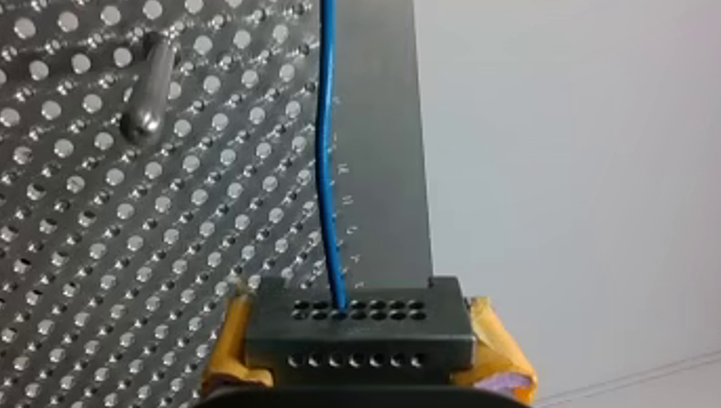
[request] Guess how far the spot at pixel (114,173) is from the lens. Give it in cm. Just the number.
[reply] 33.9
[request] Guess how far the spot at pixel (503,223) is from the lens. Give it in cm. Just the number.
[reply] 120.8
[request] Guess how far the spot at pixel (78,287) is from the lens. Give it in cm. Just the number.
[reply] 35.6
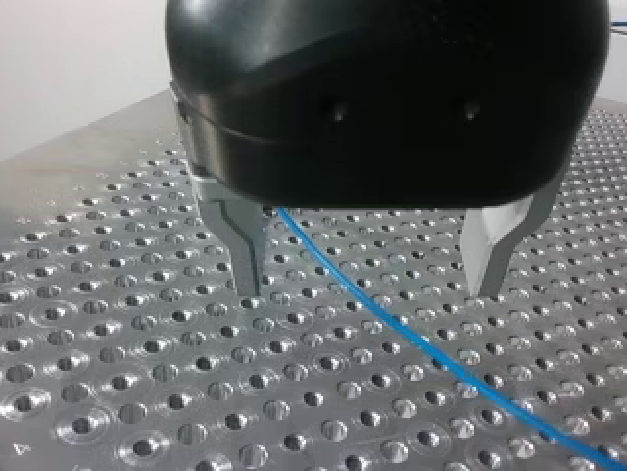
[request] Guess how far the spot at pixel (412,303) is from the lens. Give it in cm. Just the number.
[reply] 26.3
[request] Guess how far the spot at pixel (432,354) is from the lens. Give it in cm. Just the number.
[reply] 23.3
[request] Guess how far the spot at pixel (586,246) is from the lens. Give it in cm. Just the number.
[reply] 34.1
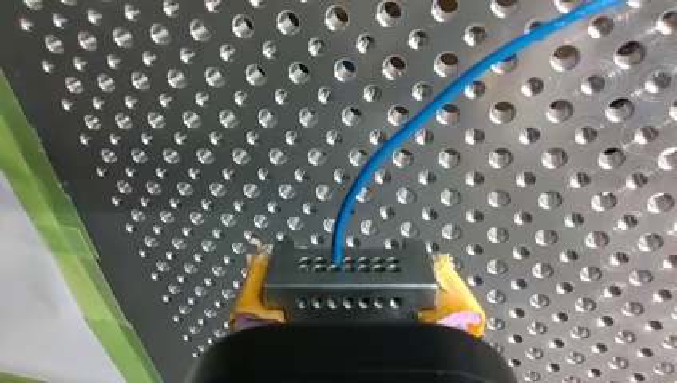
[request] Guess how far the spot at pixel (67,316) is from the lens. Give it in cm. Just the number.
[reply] 38.1
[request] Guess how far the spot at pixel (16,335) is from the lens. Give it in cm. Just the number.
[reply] 44.1
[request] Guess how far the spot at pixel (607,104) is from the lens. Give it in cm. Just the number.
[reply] 17.4
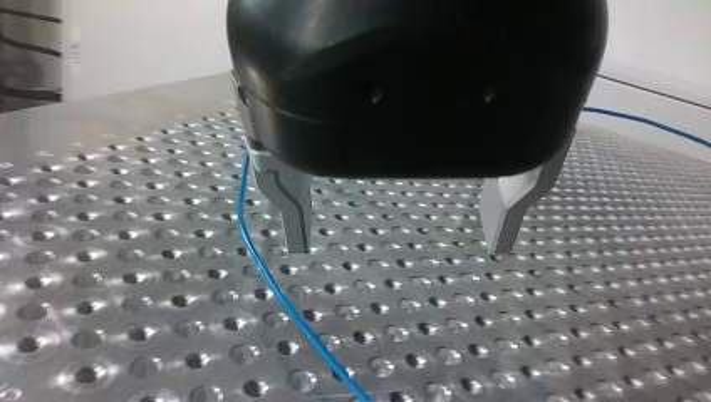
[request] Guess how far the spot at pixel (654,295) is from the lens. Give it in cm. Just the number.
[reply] 27.0
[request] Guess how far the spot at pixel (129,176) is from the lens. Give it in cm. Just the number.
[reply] 24.1
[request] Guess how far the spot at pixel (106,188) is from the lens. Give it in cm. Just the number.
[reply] 22.6
